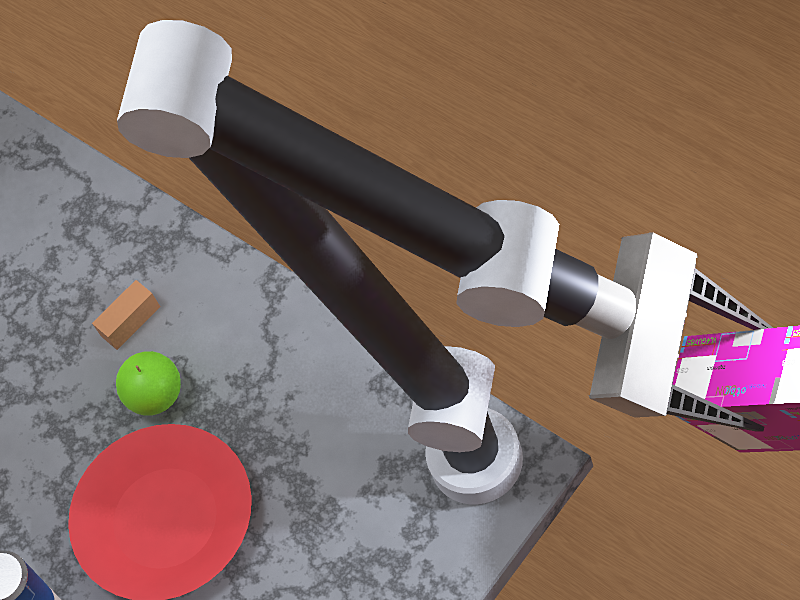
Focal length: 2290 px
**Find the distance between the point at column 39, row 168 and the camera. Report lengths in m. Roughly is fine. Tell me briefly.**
The point at column 39, row 168 is at a depth of 2.4 m.

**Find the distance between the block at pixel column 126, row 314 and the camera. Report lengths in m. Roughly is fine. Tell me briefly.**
The block at pixel column 126, row 314 is at a depth of 2.3 m.

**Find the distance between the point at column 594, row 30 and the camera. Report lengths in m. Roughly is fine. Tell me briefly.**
The point at column 594, row 30 is at a depth of 3.4 m.

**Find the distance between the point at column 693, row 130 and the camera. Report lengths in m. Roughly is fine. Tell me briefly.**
The point at column 693, row 130 is at a depth of 3.3 m.

